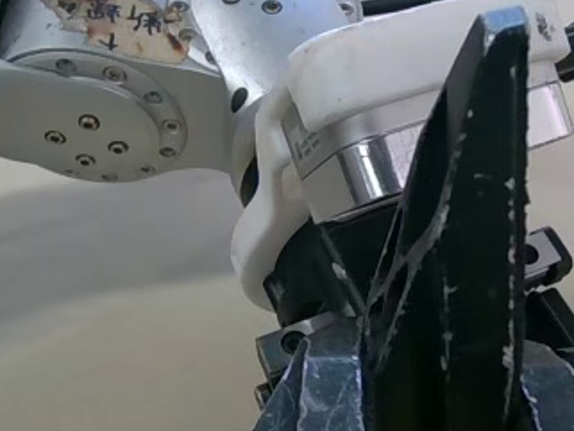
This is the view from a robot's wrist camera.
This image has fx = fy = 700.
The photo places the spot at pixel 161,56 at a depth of 19.2 centimeters.
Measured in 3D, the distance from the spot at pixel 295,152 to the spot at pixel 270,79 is 6.1 centimeters.
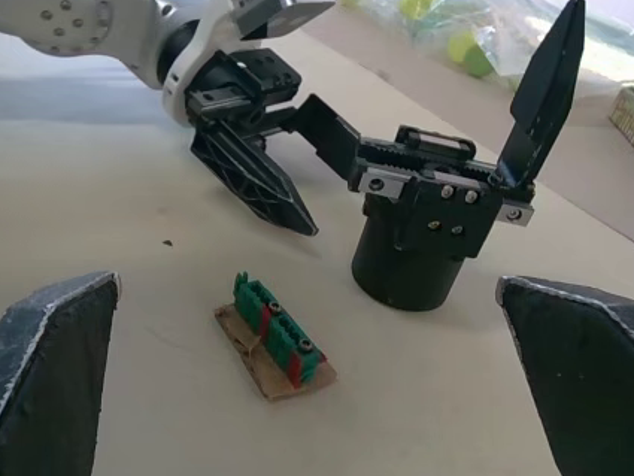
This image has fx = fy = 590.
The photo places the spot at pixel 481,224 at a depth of 23.8 centimeters.
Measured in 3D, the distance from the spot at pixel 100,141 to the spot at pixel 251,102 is 9.3 centimeters.
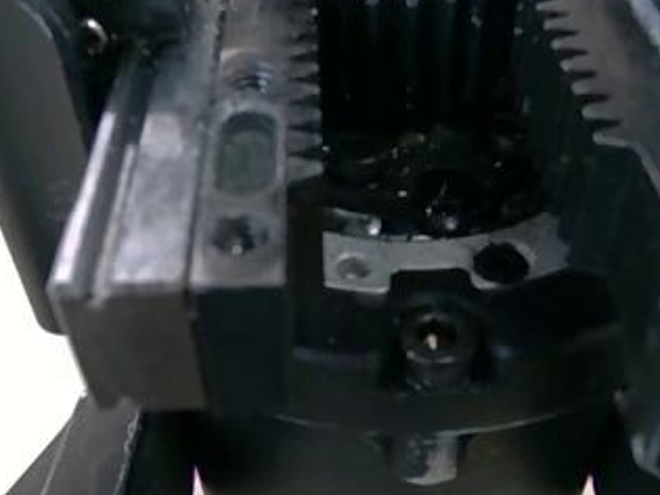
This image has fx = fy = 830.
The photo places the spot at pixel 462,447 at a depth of 6.4 centimeters.
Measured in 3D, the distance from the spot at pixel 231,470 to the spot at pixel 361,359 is 3.0 centimeters.
